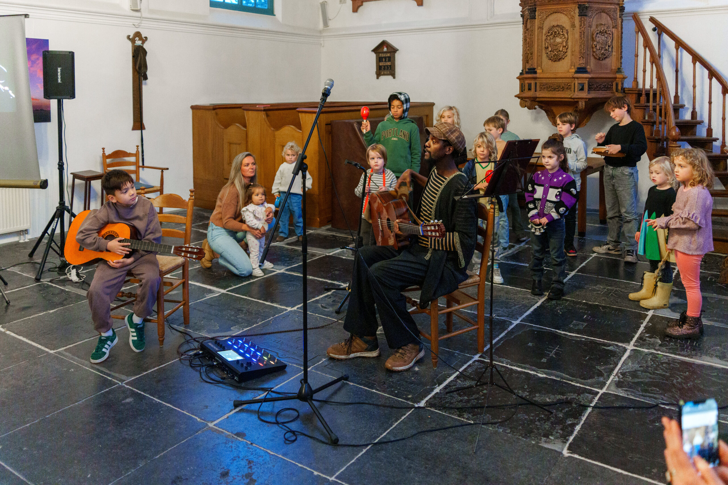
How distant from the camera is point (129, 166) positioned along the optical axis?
7953mm

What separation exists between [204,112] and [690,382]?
677 cm

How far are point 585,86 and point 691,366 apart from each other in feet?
14.2

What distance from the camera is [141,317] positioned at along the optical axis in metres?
4.03

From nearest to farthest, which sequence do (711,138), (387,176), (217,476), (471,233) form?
1. (217,476)
2. (471,233)
3. (387,176)
4. (711,138)

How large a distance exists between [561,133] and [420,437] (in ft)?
13.3

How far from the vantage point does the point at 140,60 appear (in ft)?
25.9

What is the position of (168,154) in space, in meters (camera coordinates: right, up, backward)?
(-2.57, 1.15, -8.55)

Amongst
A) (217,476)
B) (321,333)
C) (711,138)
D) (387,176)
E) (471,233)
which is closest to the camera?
(217,476)

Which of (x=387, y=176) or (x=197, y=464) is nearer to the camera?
(x=197, y=464)

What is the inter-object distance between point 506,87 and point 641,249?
4.76 meters

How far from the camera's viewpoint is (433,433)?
3123mm

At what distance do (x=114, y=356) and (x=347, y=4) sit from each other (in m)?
7.96

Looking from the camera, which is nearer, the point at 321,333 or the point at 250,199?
the point at 321,333

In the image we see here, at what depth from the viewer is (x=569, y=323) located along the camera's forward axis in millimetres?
4590

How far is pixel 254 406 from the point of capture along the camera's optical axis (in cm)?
340

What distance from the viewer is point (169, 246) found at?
3.90m

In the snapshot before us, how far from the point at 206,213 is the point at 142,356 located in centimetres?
449

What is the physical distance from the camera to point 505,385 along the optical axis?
3.63 m

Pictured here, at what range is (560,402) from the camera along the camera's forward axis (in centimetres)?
343

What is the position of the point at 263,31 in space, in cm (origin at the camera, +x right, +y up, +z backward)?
(-150, 315, -971)

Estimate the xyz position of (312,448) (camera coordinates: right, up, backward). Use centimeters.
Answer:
(-24, -95, -300)

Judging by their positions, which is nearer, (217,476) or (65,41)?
(217,476)
